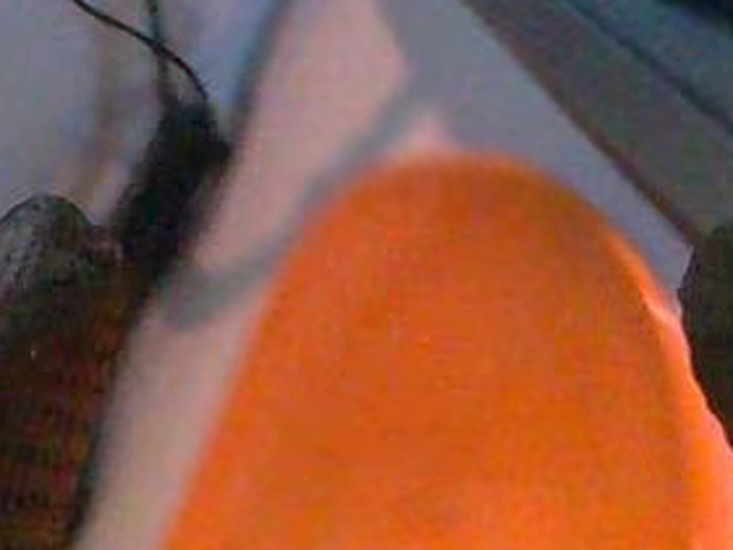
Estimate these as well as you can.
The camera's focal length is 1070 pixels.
Of the two, the surface at [344, 98] and the surface at [359, 344], the one nearest the camera is the surface at [359, 344].
